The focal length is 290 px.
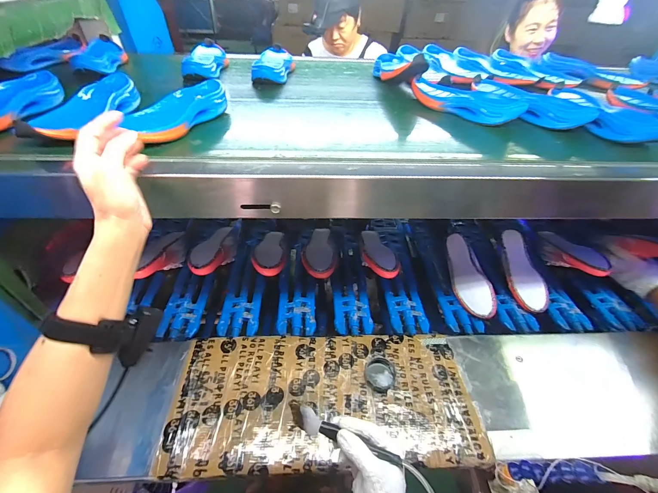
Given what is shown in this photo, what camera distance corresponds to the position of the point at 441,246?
851mm

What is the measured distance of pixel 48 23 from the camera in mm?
661

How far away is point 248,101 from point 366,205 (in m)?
0.510

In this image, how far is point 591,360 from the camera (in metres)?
0.870

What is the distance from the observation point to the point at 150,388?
0.793m

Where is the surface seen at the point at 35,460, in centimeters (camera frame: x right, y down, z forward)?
(-25.7, 18.8, 25.7)

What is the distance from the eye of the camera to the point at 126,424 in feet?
2.460

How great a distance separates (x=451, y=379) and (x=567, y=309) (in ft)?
1.404

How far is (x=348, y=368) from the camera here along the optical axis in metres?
0.602

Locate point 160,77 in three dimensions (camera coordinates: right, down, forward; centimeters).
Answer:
(-57.7, -57.8, 100.2)

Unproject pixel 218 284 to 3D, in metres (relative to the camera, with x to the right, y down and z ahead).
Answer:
(-0.349, 0.118, 0.924)

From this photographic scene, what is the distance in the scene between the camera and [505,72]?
2.617ft

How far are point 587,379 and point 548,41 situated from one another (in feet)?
3.972

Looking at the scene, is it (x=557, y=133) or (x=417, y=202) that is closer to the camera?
(x=557, y=133)

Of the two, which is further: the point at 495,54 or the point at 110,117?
the point at 495,54

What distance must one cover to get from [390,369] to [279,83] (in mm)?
703

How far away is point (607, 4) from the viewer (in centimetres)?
99.2

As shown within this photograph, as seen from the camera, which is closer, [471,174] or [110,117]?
[110,117]

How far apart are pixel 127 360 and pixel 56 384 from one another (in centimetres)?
8.3

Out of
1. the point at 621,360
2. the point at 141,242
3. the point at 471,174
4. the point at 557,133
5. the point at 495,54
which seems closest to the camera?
the point at 141,242

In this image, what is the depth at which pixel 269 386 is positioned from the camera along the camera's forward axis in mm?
574

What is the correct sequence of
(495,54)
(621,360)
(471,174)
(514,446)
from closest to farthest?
(471,174)
(514,446)
(621,360)
(495,54)

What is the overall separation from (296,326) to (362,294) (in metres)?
0.197
